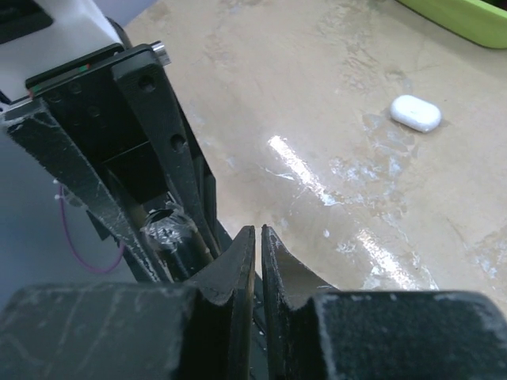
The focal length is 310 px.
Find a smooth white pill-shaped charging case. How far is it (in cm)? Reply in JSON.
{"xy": [413, 111], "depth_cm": 41.8}
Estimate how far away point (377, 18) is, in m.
0.502
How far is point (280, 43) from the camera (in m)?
0.531
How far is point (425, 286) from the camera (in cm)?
37.6
